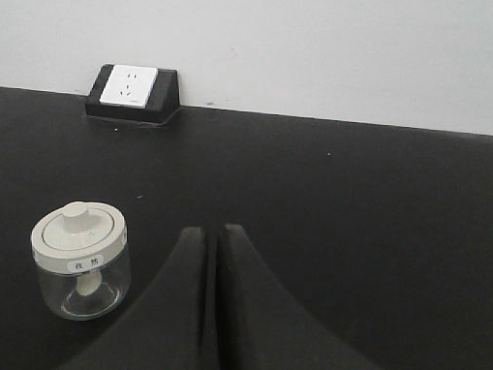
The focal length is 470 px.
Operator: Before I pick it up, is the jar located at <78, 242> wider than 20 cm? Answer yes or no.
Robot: no
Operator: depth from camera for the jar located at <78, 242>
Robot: 40.5 cm
